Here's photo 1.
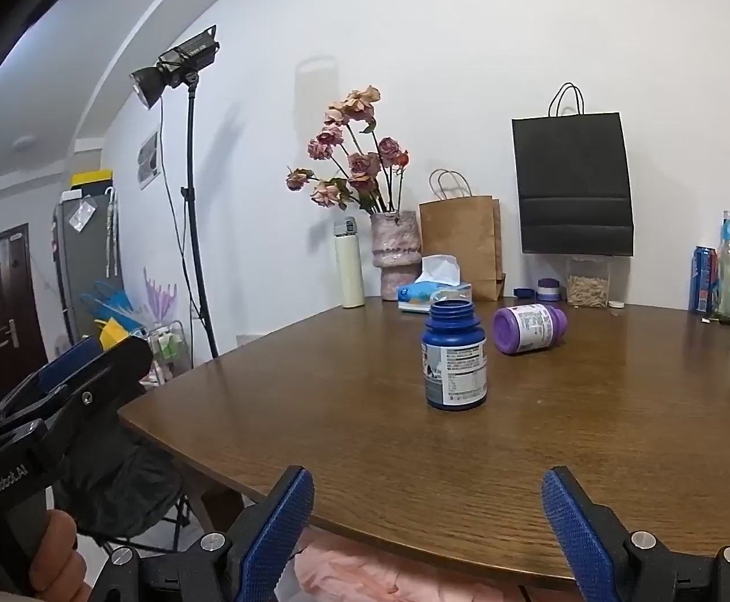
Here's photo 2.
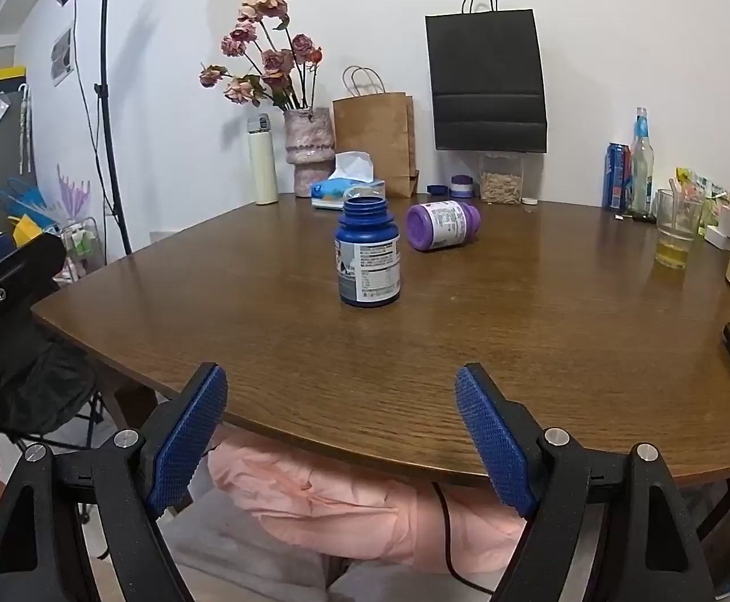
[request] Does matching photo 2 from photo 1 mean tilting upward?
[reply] no
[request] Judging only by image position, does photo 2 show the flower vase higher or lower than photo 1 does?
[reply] higher
